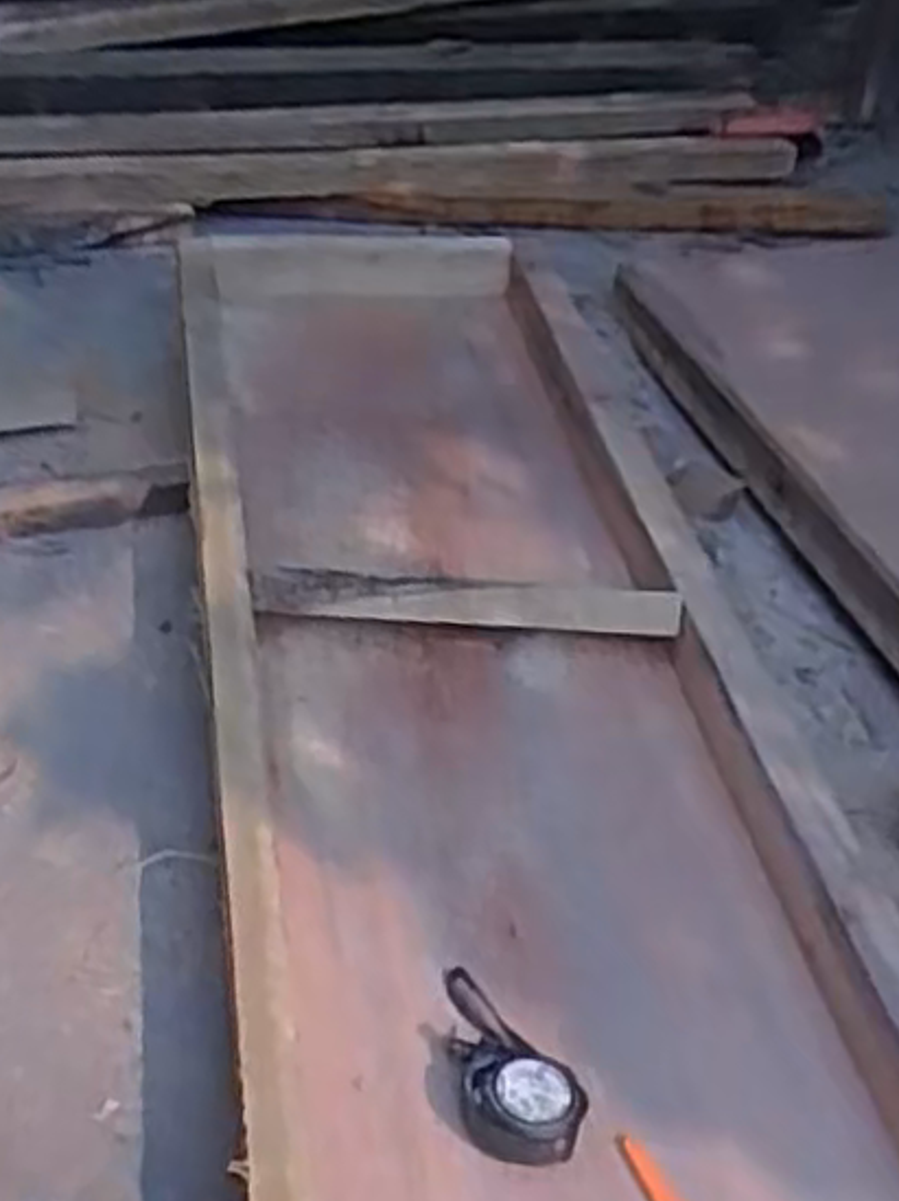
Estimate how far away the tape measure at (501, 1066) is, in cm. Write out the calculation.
Opposite edges: (443, 976), (587, 1114)
Actual size ~ 11.4 cm
Size in the image = sqrt((587 - 443)**2 + (1114 - 976)**2) = 199 px
Focal length ~ 1370 px
Distance = focal length * actual size / size in the image = 1370 * 11.4 / 199 = 78.5 cm
